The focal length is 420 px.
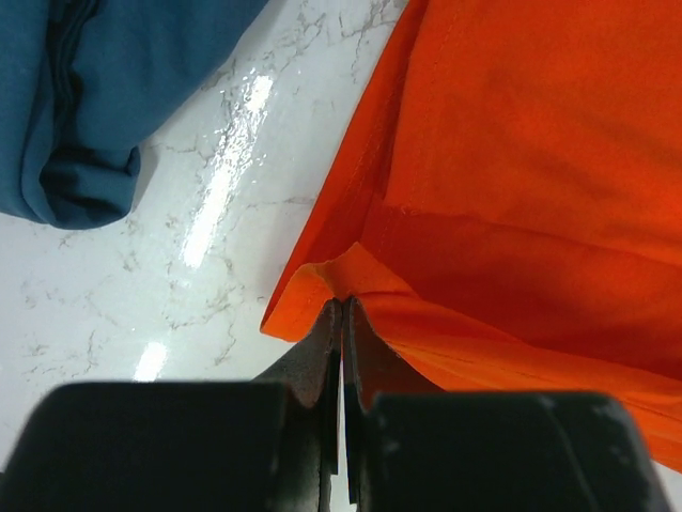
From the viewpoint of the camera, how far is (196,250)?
0.210 meters

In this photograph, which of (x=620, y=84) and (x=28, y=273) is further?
(x=28, y=273)

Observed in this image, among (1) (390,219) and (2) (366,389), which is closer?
(2) (366,389)

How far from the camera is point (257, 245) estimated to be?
21.0 cm

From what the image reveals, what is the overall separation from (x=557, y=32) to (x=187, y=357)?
0.239 metres

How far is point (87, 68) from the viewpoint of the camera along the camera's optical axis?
0.152 metres

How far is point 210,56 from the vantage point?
149 millimetres

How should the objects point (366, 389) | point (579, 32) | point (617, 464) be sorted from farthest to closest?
point (579, 32) → point (366, 389) → point (617, 464)

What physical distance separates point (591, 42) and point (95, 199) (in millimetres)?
222

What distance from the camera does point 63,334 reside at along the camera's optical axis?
227 mm

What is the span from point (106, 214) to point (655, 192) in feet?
0.848

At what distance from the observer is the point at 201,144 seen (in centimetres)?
19.1

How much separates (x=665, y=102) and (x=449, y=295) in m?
0.130

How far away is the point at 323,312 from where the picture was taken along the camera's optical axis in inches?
5.15

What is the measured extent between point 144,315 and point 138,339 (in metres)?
0.016

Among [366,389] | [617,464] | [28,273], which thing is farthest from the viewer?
[28,273]

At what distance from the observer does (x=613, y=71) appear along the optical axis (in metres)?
0.178

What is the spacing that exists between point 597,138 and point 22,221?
10.79 inches

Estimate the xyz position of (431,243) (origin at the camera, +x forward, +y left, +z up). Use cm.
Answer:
(20.6, -4.5, 0.6)

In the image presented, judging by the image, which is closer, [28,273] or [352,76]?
[352,76]

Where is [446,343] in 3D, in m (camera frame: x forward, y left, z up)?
(0.193, -0.049, -0.041)

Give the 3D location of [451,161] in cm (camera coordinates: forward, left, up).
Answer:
(19.4, -5.1, 4.4)

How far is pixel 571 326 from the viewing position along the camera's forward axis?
0.726 ft
